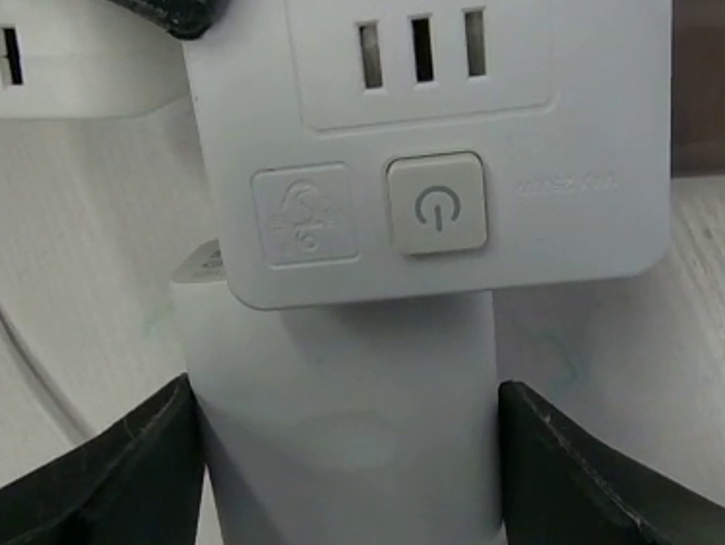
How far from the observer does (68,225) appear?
198 mm

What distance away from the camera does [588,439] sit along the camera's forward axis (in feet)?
0.36

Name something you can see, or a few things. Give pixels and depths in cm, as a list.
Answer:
- white socket block [433,63]: 8.9 cm
- white plug [346,470]: 13.1 cm

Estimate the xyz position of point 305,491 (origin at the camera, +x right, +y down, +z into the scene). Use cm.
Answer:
(-1.0, 3.9, 13.3)

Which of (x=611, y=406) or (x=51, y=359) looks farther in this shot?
(x=51, y=359)

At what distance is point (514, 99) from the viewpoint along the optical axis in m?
0.09

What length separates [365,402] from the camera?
0.13 metres

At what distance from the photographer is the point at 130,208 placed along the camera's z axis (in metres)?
0.19

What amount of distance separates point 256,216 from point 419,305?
0.122ft

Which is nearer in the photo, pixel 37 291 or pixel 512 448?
pixel 512 448

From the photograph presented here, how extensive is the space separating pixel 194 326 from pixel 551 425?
6.0 centimetres

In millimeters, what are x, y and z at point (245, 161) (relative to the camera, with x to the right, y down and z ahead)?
(-14, -14, 95)

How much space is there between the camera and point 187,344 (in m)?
0.13

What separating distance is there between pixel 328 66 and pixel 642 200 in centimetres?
4.1

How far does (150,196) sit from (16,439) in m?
0.08

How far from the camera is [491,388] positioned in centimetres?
13.0

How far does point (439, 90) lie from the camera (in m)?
0.09

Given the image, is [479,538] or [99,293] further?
[99,293]
